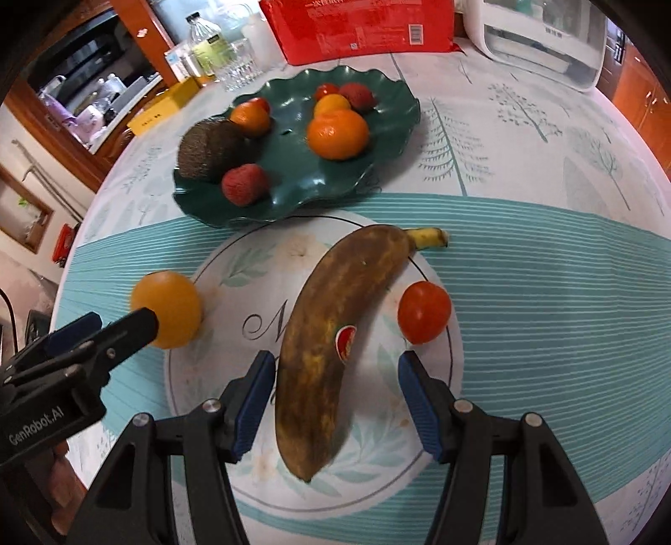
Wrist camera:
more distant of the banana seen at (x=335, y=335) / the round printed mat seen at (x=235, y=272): the round printed mat
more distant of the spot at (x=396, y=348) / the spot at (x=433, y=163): the spot at (x=433, y=163)
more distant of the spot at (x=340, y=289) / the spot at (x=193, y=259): the spot at (x=193, y=259)
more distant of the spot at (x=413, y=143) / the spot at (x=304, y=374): the spot at (x=413, y=143)
